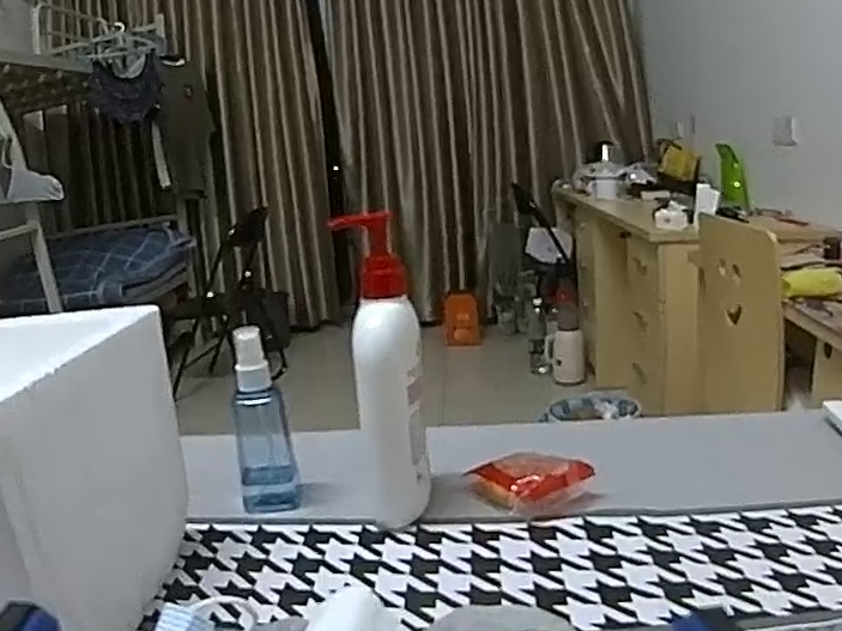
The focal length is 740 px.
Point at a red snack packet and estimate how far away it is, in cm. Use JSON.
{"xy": [531, 481], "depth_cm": 47.2}
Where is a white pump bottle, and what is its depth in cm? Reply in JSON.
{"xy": [388, 400], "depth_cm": 44.6}
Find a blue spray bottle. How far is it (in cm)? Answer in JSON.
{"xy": [265, 441], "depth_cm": 50.3}
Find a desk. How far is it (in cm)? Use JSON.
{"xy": [721, 460], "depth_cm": 51.1}
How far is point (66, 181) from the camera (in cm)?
392.8
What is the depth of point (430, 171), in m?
3.727
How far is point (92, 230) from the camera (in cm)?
368.4
